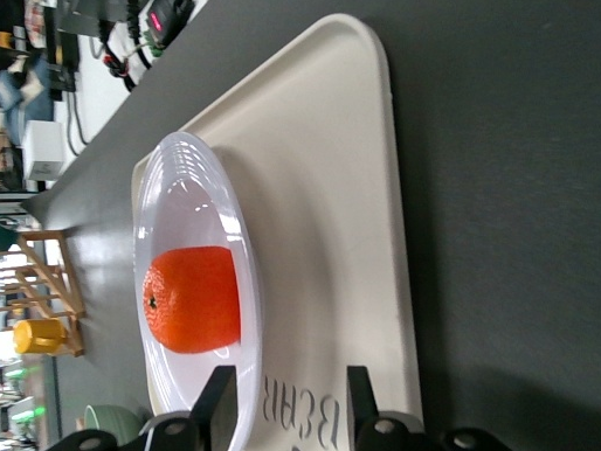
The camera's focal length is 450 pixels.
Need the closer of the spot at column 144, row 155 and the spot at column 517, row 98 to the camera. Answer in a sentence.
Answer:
I'd say the spot at column 517, row 98.
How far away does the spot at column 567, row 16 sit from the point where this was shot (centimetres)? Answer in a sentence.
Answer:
That's 13.0 cm.
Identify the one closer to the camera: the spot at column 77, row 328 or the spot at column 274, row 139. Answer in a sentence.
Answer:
The spot at column 274, row 139 is closest.
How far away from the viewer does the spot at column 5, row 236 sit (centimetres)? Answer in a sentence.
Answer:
The camera is 100.8 cm from the spot at column 5, row 236.
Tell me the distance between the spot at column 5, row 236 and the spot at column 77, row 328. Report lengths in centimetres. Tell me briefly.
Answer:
Roughly 28.5 cm.
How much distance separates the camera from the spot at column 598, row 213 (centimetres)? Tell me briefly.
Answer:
Depth: 12.6 cm.
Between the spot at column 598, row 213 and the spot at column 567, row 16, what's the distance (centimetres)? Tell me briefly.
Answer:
About 5.8 cm, straight-line.
